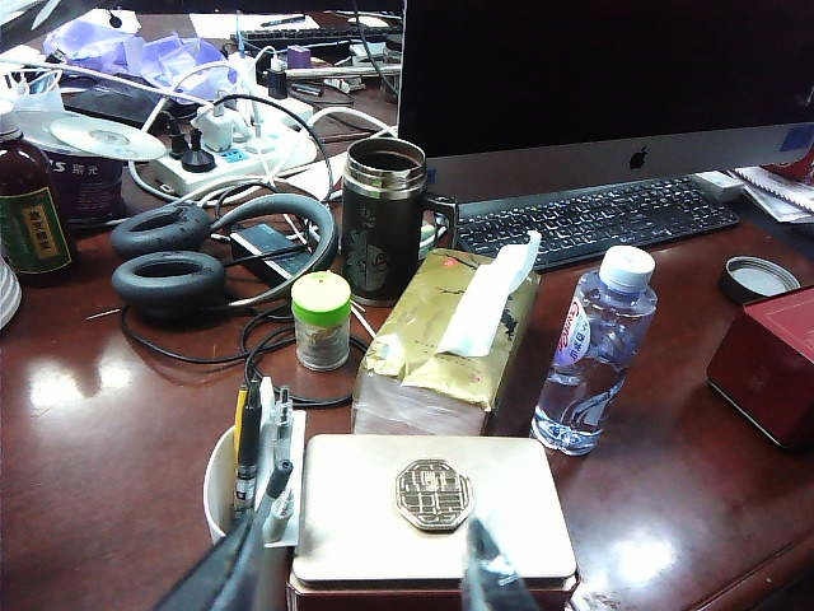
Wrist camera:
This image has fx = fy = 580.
- jaw tip to the pen holder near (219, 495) distance (millimetres): 252
- jaw tip to the pale lid distance (millimetres): 242
- jaw tip to the tissue pack distance (millimetres): 342
